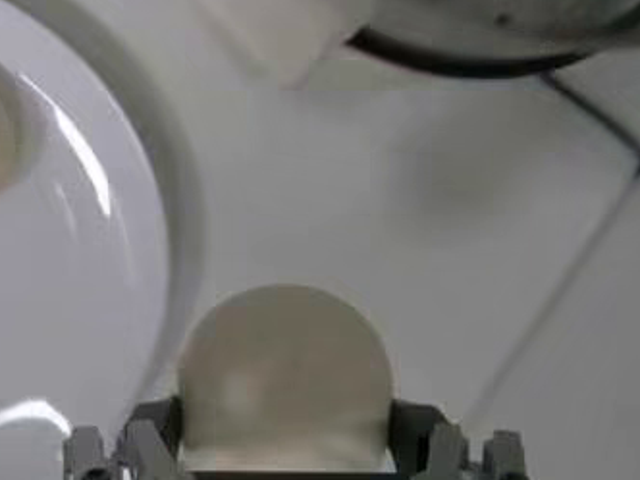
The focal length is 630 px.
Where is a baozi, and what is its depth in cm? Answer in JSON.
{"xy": [282, 378], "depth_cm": 21.9}
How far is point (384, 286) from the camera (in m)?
0.478
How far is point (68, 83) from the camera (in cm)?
37.8
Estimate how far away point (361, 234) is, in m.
0.465
